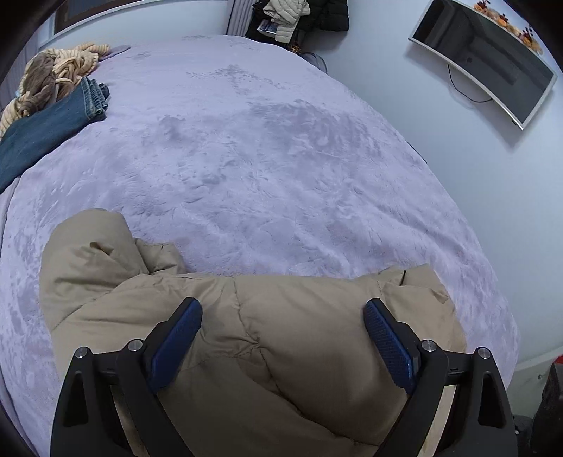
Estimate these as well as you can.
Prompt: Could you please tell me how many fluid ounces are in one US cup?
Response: 8 US fluid ounces

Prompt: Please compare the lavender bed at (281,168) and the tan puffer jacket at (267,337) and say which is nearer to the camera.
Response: the tan puffer jacket

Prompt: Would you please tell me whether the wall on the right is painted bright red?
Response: No, it isn't.

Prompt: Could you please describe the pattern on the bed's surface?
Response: It has a mottled, cloudy pattern in pale and deeper purple tones.

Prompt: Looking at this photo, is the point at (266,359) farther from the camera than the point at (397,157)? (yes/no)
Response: no

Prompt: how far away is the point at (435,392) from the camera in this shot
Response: 4.0 centimeters

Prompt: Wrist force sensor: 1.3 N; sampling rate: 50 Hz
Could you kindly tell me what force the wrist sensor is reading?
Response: 1.3 N

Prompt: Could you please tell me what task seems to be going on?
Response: Handling a piece of clothing

